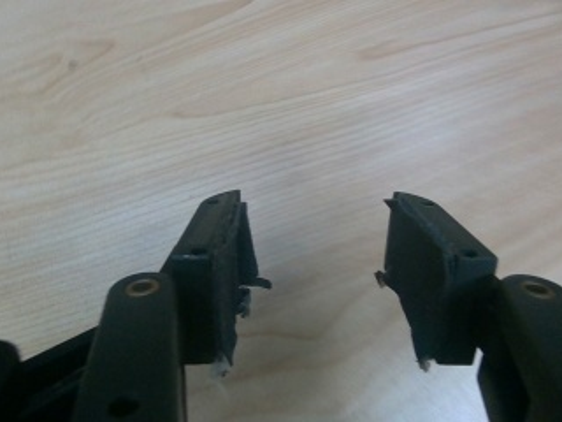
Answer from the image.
nearer to lens (the point at (264, 122) / the point at (246, 368)) - The point at (246, 368)
the point at (130, 243) observed depth - 150 mm
the point at (34, 313) range from camera - 141 mm
